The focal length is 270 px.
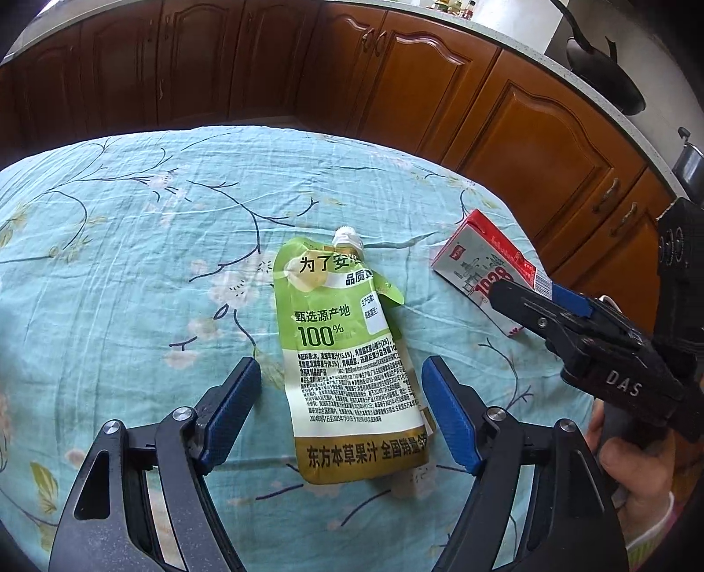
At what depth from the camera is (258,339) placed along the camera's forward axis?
128mm

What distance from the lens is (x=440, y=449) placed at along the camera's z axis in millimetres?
118

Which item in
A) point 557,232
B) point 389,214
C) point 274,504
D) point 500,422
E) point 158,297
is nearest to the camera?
point 500,422

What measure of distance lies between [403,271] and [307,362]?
103 mm

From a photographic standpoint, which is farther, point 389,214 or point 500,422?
point 389,214

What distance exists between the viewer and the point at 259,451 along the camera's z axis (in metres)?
0.099

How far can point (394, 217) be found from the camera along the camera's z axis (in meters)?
0.213

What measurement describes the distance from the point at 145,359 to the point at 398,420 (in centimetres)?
11.7

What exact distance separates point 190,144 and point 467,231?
24.9 centimetres

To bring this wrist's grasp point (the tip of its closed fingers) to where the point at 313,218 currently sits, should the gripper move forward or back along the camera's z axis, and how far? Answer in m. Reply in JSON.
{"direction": "forward", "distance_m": 0.055}

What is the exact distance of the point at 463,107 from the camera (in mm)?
574

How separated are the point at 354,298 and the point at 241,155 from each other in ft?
0.580

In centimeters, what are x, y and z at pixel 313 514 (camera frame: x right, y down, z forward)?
(-1.1, 9.7, 8.7)

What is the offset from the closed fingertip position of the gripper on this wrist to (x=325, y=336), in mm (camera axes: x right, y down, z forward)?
(-5, -15, -17)

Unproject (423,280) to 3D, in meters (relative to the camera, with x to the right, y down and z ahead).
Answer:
(0.058, -0.006, 0.181)

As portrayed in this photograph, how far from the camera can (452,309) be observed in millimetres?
173

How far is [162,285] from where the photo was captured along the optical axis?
0.127 meters

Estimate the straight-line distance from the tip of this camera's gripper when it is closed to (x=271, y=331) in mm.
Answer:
36

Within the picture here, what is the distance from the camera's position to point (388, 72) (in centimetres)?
70.1

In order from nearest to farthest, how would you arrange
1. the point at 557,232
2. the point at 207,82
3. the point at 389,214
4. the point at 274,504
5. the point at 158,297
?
the point at 274,504, the point at 158,297, the point at 389,214, the point at 557,232, the point at 207,82

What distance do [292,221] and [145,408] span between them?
0.474 feet

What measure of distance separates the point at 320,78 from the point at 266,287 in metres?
1.256

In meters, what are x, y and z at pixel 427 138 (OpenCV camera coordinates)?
(0.274, -0.469, 0.720)

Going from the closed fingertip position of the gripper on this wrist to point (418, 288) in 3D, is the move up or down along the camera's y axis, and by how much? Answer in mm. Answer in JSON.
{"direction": "up", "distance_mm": 35}

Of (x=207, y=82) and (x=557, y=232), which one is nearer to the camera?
(x=557, y=232)

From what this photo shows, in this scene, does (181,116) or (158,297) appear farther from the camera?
(181,116)

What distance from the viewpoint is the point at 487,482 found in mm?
46
